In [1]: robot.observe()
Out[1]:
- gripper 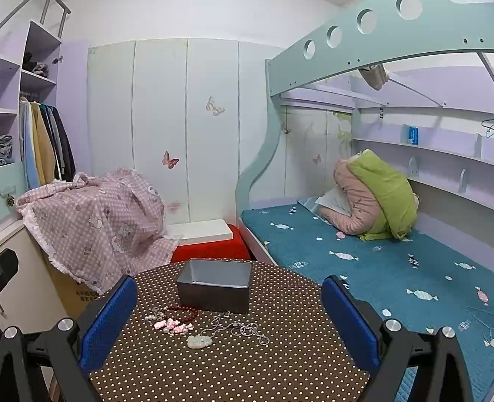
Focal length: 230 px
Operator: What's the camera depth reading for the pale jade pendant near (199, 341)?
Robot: ~33.0 cm
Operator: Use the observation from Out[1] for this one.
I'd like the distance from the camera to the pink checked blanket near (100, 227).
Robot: ~82.5 cm
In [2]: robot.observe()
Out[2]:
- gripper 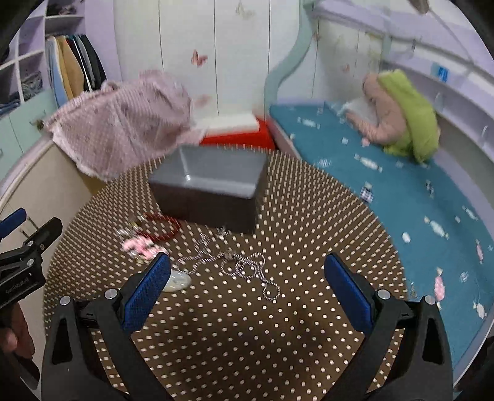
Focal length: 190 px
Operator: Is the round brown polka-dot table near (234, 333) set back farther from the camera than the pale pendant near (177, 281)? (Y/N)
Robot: N
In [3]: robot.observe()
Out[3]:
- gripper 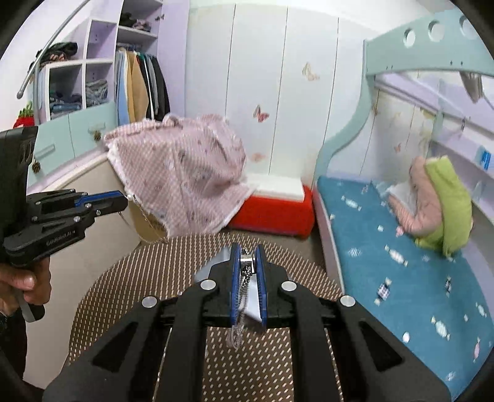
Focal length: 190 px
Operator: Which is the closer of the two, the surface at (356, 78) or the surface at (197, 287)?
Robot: the surface at (197, 287)
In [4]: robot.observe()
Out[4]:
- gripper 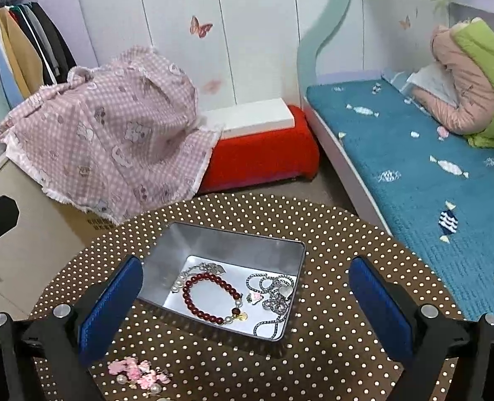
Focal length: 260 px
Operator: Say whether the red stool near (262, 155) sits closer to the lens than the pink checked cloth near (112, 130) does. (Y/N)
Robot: N
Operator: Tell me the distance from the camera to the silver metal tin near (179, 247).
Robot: ~28.2 cm
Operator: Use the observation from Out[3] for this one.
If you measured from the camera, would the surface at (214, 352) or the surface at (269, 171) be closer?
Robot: the surface at (214, 352)
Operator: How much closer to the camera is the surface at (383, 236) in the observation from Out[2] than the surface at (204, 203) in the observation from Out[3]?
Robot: 88.8 cm
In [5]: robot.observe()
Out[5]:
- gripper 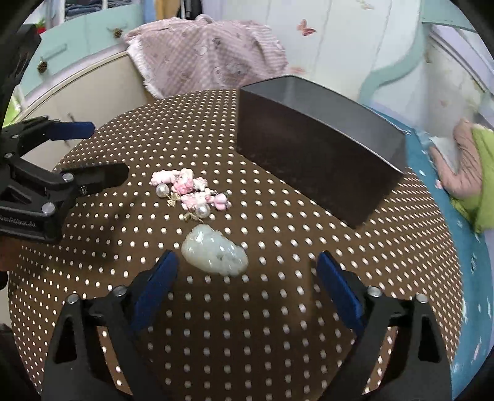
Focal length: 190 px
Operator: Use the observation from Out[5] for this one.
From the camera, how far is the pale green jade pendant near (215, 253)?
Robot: ~11.6 cm
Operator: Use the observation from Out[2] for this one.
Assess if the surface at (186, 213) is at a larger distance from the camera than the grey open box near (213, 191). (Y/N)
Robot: Y
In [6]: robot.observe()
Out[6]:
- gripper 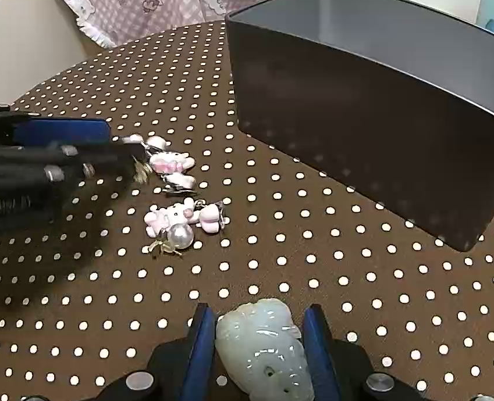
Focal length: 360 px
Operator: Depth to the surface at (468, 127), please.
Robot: ~10.3 cm
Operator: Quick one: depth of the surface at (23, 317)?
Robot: ~13.4 cm
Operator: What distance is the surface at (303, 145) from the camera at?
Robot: ~17.3 cm
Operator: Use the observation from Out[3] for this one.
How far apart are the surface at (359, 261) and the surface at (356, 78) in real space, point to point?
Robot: ~127.7 cm
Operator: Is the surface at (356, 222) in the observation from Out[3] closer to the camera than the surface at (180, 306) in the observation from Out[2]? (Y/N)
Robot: N
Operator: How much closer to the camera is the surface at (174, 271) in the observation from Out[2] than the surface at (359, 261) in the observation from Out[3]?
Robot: 54.2 cm
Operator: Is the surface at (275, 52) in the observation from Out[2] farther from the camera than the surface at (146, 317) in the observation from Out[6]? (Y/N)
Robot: Y
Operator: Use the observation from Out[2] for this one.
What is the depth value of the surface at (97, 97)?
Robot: ~61.4 cm
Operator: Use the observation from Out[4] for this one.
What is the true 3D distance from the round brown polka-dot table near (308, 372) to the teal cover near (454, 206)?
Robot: ~72.4 cm
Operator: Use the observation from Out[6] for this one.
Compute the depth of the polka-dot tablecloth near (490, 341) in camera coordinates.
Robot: ~11.0 cm
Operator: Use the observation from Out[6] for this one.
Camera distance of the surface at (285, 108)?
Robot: ~16.4 cm
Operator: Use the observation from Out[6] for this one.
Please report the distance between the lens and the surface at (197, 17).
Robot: ~70.7 cm
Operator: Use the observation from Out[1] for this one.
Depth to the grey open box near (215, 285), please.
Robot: ~39.5 cm
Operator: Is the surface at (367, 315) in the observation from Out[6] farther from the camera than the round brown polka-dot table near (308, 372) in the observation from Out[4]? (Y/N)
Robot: N
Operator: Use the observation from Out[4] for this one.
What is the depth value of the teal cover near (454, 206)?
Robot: ~60.2 cm
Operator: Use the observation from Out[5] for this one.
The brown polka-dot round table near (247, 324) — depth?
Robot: ~9.6 cm
